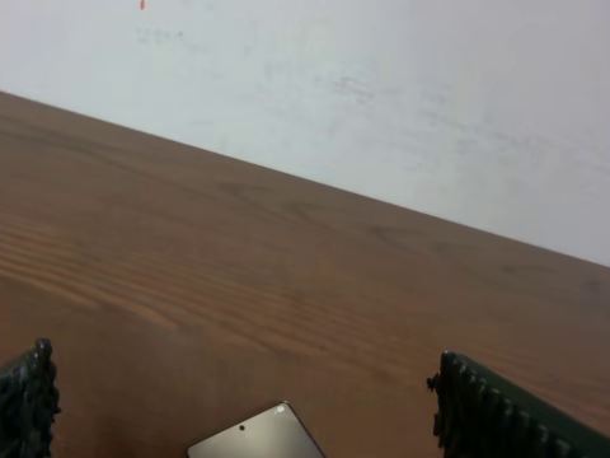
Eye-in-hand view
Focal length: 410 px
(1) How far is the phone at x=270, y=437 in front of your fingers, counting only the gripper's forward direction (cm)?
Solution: Approximately 10.0 cm.
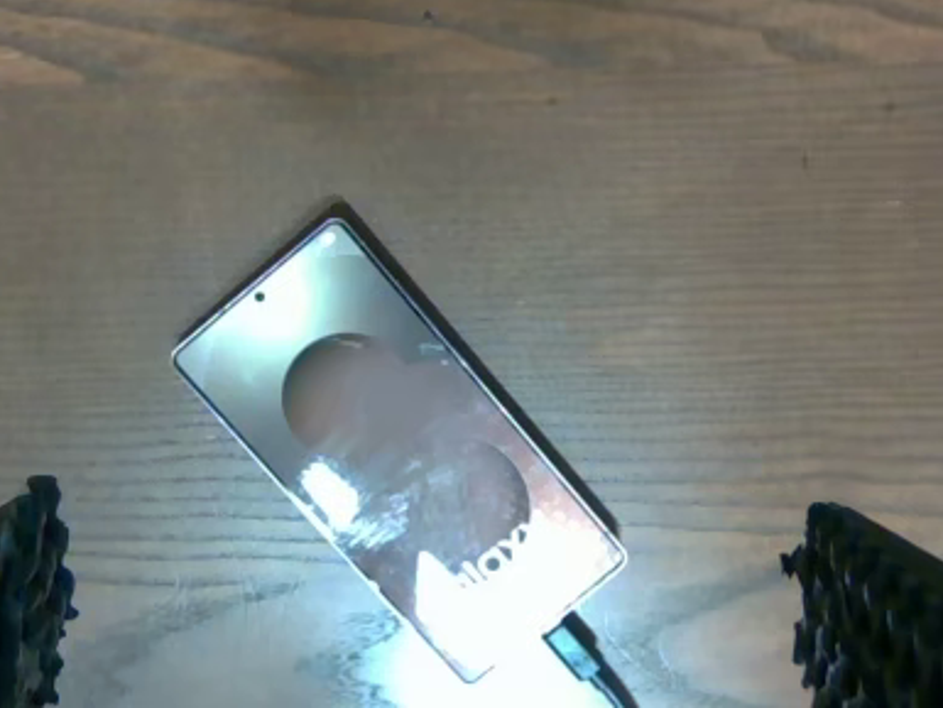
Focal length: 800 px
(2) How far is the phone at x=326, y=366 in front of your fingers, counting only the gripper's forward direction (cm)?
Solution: Approximately 15.9 cm.
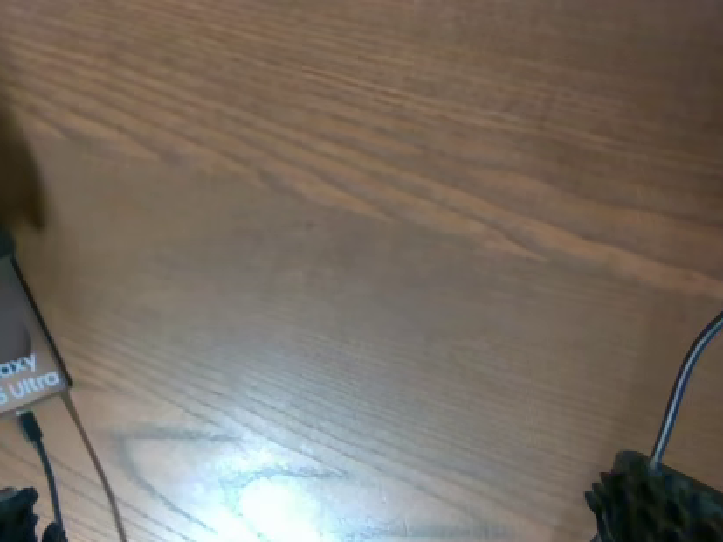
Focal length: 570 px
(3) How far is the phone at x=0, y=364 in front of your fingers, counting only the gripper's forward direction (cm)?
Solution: Approximately 30.1 cm.
